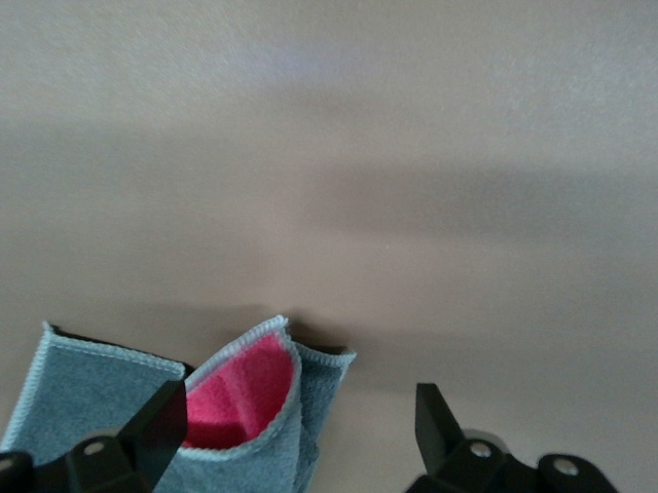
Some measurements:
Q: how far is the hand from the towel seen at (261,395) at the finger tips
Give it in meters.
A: About 0.019 m.
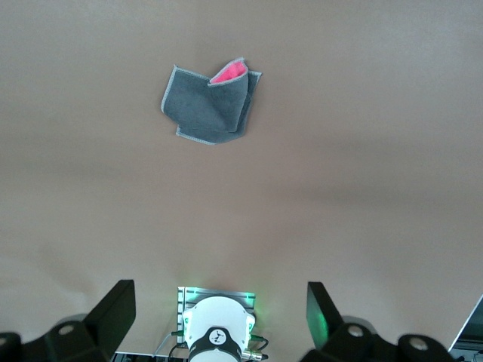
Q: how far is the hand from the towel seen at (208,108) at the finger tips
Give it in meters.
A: About 0.429 m.
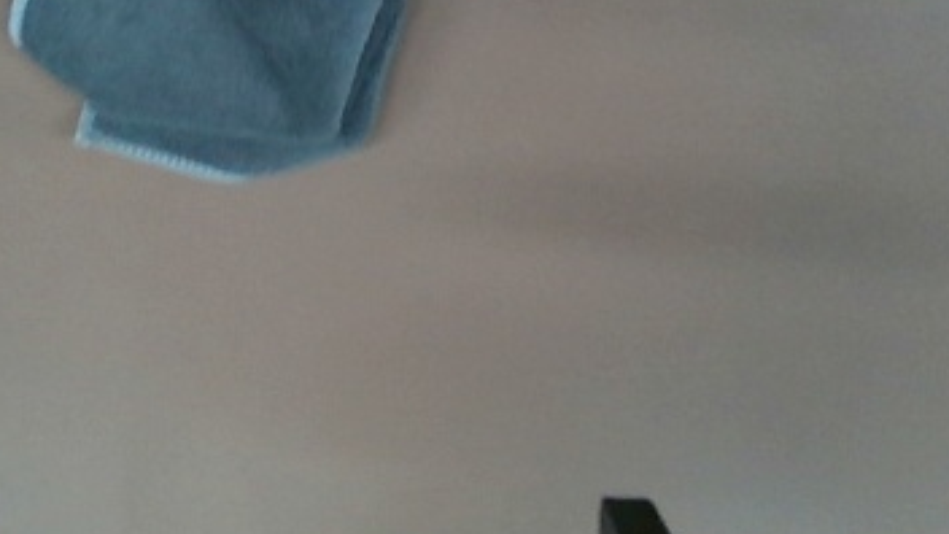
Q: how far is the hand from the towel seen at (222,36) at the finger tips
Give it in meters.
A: About 0.303 m.
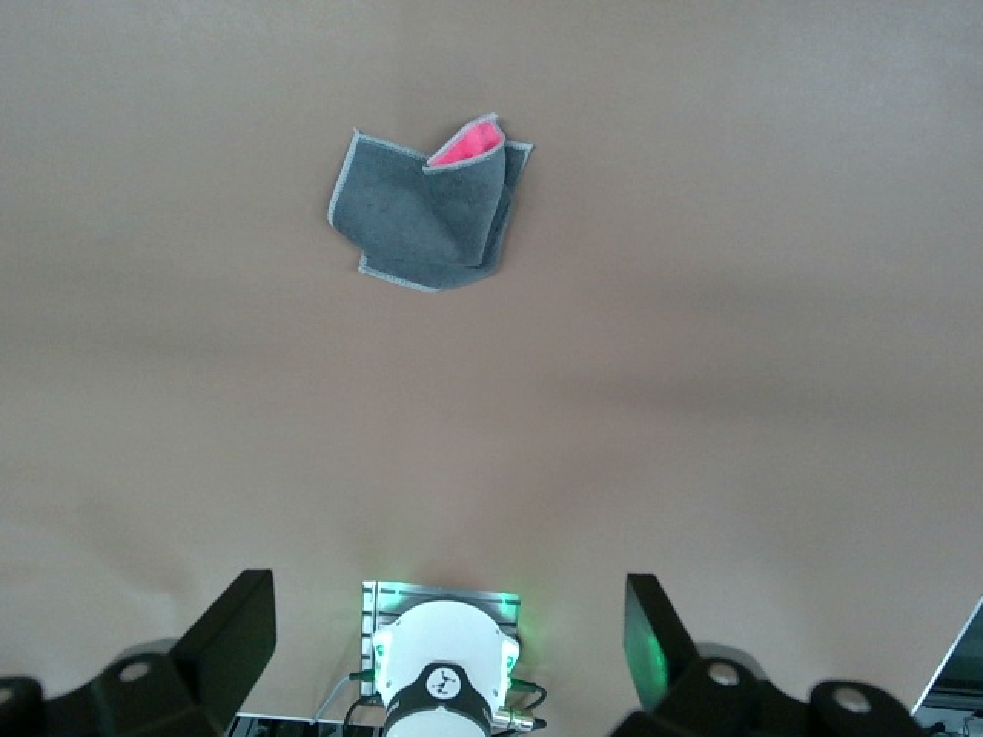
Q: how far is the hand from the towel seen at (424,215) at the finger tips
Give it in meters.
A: About 0.431 m.
